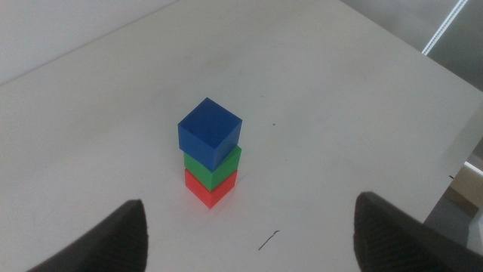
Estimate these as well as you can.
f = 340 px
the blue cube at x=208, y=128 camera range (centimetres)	35.8
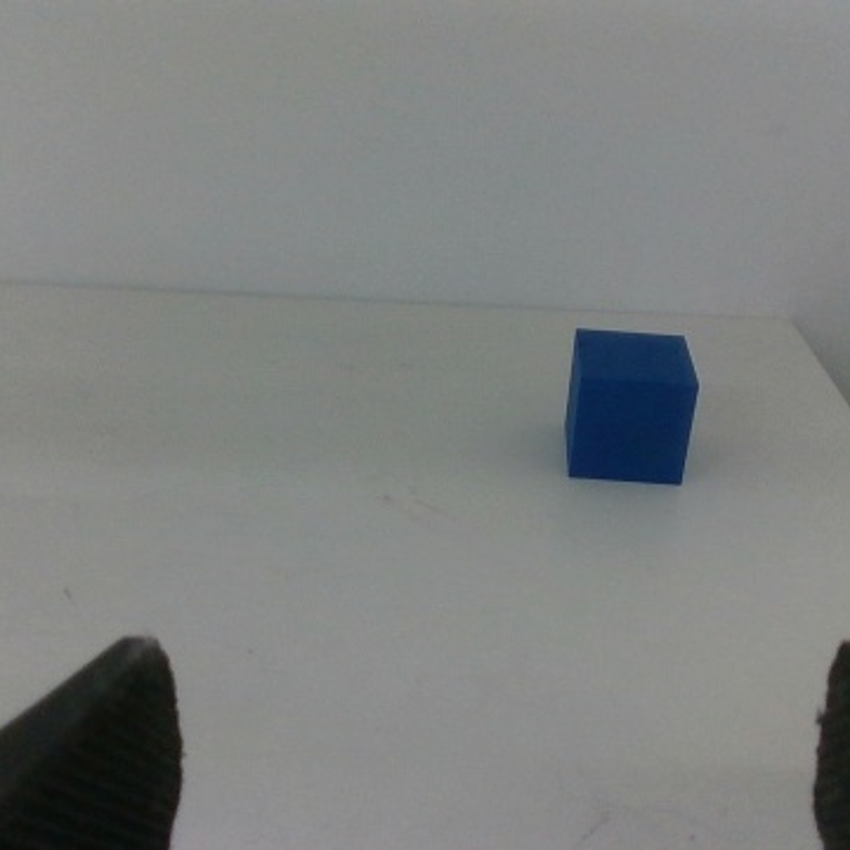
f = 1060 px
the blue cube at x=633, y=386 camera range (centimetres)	44.7
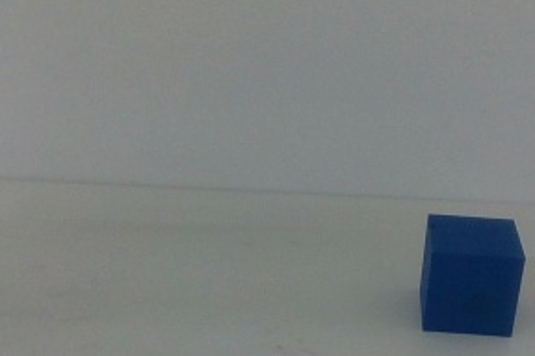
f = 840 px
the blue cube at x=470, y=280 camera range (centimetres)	45.3
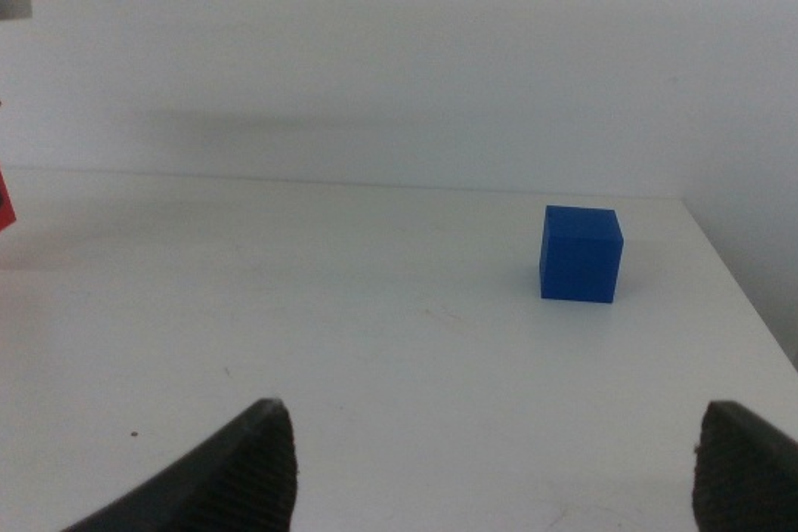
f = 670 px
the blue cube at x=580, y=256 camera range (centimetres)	45.1
